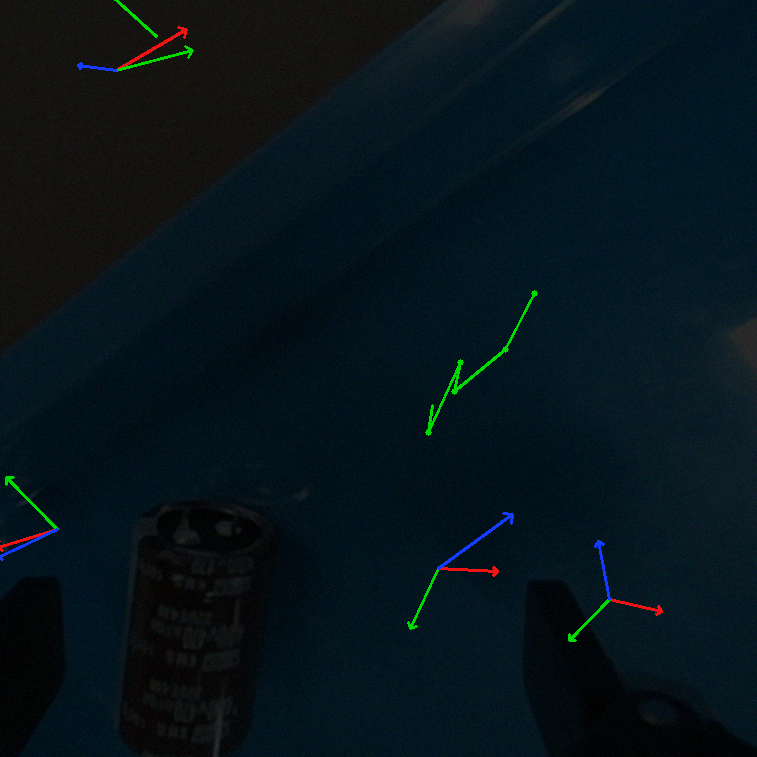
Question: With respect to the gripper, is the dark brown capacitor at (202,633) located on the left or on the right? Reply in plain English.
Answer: It's left for the dark brown capacitor at (202,633).

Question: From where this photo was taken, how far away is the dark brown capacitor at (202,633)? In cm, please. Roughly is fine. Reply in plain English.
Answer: The depth is 15 centimetres.

